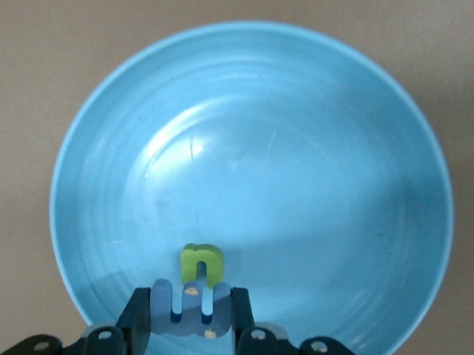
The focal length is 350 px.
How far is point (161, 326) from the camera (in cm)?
14.8
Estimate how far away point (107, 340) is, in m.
0.113
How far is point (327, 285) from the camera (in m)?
0.193
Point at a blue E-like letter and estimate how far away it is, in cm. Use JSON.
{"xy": [191, 315], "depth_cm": 14.9}
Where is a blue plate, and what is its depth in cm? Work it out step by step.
Pixel: (280, 151)
Edges: (58, 155), (452, 214)
Apparent size = √((452 − 58)² + (214 − 155)²) = 398 px
Actual size ≈ 19.0 cm
Depth = focal length × actual size / apparent size = 350 × 19.0 / 398 = 16.7 cm
